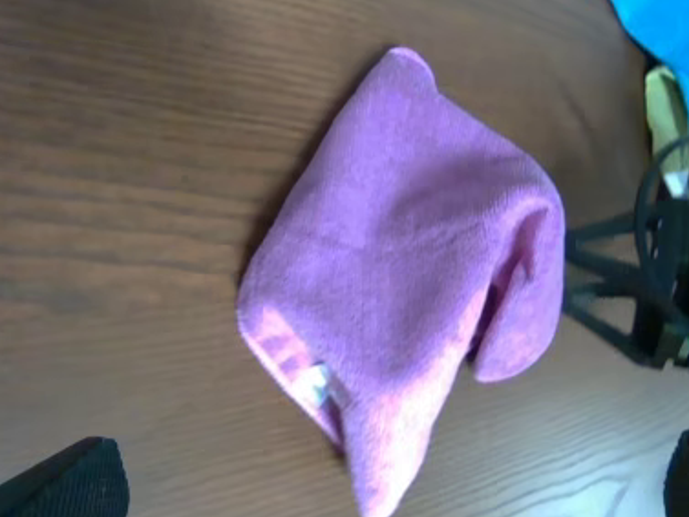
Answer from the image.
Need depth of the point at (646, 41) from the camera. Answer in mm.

551

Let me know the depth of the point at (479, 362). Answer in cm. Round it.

35

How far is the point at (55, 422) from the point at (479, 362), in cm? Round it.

23

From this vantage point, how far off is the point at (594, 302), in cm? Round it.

44

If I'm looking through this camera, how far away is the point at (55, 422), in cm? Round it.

24

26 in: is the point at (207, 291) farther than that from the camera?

No

